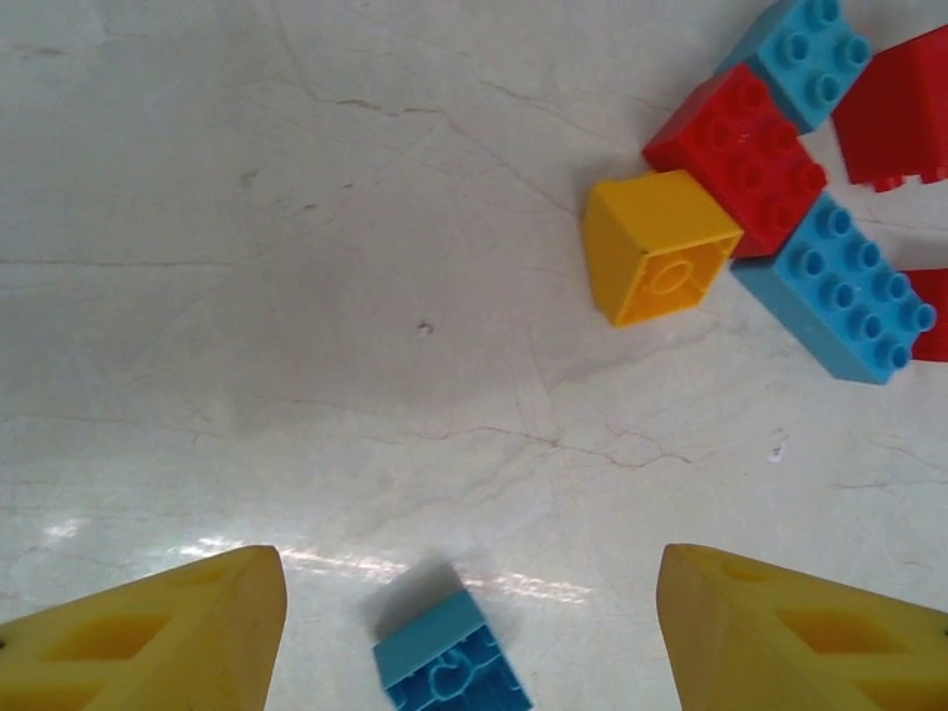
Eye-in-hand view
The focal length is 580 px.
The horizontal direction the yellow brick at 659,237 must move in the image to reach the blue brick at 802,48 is right.
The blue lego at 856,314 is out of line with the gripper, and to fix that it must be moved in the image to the left.
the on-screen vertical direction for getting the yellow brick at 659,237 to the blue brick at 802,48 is up
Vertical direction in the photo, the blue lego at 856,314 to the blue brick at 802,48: up.
